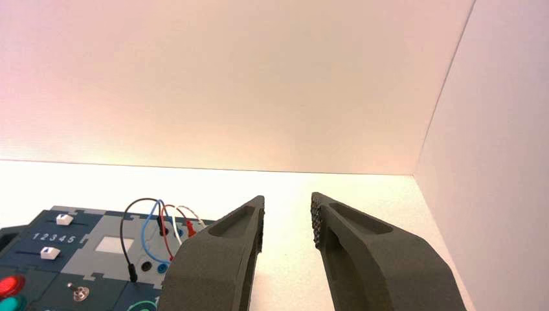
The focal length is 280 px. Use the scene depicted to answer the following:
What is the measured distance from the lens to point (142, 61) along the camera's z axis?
0.516 metres

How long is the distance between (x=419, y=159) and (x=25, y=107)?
864 millimetres

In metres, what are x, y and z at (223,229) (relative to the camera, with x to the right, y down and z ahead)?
(-0.017, 0.025, 0.093)

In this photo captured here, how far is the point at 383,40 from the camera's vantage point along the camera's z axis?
46.8 centimetres

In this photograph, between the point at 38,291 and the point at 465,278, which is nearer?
the point at 38,291

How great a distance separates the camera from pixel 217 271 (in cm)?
7.0

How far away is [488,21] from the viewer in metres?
0.405

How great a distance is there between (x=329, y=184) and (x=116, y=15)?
20.45 inches

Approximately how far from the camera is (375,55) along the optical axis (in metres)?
0.482

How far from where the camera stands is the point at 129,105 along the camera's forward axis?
570mm

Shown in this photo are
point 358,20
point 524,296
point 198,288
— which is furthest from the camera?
point 358,20

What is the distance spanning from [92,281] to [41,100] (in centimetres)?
44.0

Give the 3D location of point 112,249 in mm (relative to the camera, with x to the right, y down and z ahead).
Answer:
(-233, 138, 396)

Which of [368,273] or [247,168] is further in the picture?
[247,168]

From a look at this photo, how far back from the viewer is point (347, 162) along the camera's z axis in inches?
24.22

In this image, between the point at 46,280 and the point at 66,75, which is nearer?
the point at 46,280

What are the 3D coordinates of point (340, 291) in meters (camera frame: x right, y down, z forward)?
(0.026, 0.053, 0.105)

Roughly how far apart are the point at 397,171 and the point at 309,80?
29.7 cm

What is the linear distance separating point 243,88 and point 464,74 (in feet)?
1.257

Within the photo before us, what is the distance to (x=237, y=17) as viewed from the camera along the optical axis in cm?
46.2

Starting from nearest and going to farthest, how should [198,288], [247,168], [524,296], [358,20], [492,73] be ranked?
[198,288] → [524,296] → [492,73] → [358,20] → [247,168]

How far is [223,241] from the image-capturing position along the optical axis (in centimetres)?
8.3
